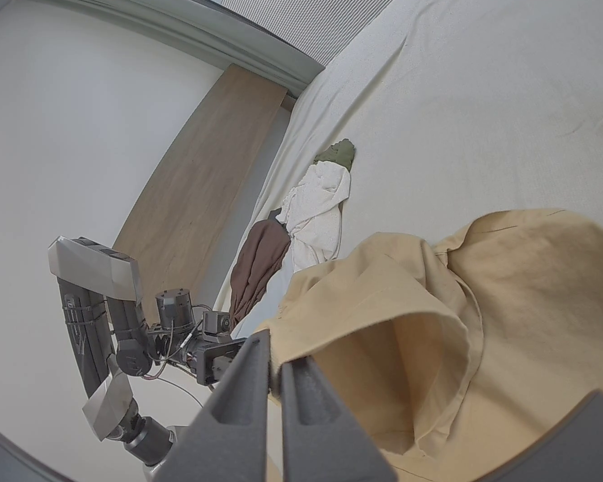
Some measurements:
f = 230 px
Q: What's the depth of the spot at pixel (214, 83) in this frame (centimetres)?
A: 105.1 centimetres.
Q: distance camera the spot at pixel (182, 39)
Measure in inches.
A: Depth: 37.1 inches.
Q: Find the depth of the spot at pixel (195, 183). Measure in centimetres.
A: 95.0 centimetres, roughly.
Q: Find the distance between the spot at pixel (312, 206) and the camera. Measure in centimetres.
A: Looks like 47.1 centimetres.
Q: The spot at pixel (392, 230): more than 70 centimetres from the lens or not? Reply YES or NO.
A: NO.
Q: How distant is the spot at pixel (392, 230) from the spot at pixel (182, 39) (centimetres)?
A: Roughly 153.0 centimetres in a straight line.
